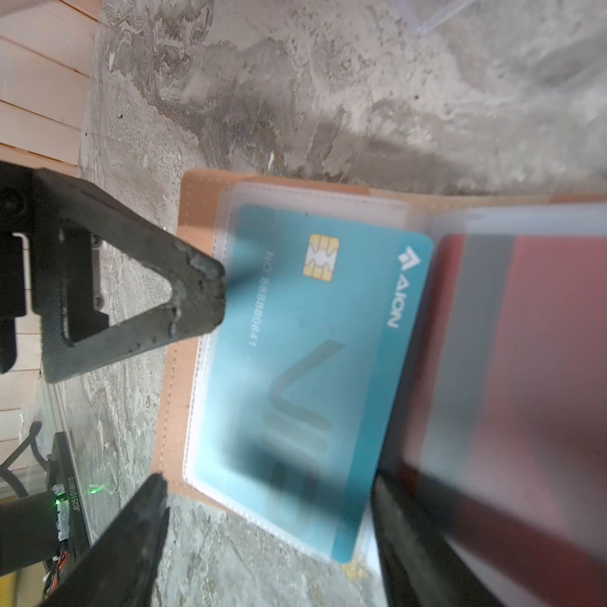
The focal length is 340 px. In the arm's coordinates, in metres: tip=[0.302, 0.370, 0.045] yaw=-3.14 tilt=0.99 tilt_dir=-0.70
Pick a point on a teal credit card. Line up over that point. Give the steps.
Teal credit card: at (310, 367)
Going straight down, the gripper lands at: (279, 490)
Error right in the image: about 0.011 m
Error up in the image: about 0.033 m
Image right, in the arm's axes = (cos(yaw), sin(yaw)) = (cos(-3.14), sin(-3.14)) = (-1.000, -0.002)
Image up, in the arm's axes = (-sin(yaw), cos(yaw)) = (0.002, -1.000)
Move = error right * image right + error up * image up = 0.011 * (-1.000, -0.002) + 0.033 * (0.002, -1.000) = (-0.011, -0.033) m
Goal = tip + move = (0.302, 0.370) + (-0.011, -0.033) = (0.291, 0.337) m
Distance to move = sqrt((-0.011)^2 + (-0.033)^2) = 0.035 m
Already lined up (within 0.02 m)? 0.035 >= 0.02, so no
